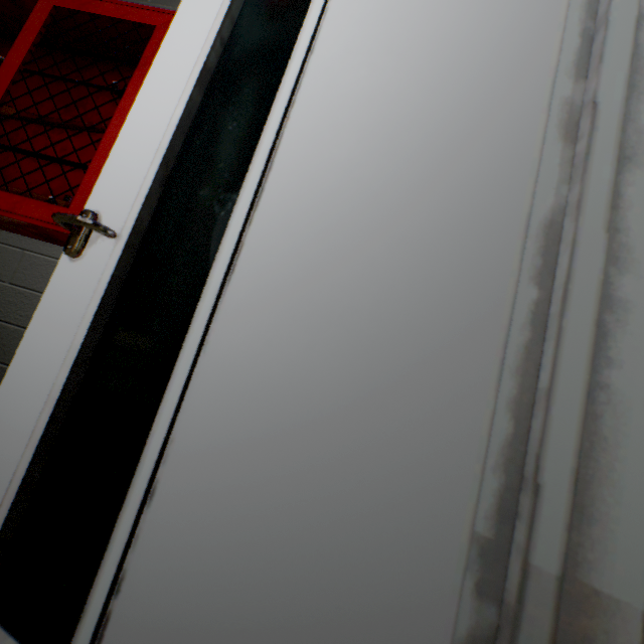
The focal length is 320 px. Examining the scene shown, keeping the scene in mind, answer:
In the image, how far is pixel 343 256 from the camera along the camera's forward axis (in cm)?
56

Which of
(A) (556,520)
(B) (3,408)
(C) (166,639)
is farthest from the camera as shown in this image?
(B) (3,408)

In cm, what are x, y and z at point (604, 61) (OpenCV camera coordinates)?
(51, -47, 58)

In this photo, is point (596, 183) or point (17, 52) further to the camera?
point (17, 52)

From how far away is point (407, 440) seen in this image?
0.46m

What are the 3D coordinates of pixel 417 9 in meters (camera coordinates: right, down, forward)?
(0.20, -0.65, 0.67)

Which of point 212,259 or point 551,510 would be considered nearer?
point 551,510

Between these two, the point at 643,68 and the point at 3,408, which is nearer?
the point at 643,68

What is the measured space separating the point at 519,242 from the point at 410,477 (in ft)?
1.25

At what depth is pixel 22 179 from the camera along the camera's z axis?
1554mm

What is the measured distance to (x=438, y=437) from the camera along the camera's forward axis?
0.45m

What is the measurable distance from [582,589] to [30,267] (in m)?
2.07

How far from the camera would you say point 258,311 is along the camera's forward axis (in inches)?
23.0

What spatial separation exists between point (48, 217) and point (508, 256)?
1.48 meters

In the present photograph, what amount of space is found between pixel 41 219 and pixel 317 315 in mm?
1242

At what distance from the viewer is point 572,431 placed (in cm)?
46

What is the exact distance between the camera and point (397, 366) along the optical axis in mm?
488

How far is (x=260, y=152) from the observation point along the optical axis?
67cm

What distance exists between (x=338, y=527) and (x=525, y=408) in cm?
33

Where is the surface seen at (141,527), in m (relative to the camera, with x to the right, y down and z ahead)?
(-0.30, 0.34, 0.54)

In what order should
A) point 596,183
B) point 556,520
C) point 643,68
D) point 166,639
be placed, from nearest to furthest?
point 556,520 → point 166,639 → point 596,183 → point 643,68

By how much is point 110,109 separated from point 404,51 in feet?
5.41

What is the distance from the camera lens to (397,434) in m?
0.46
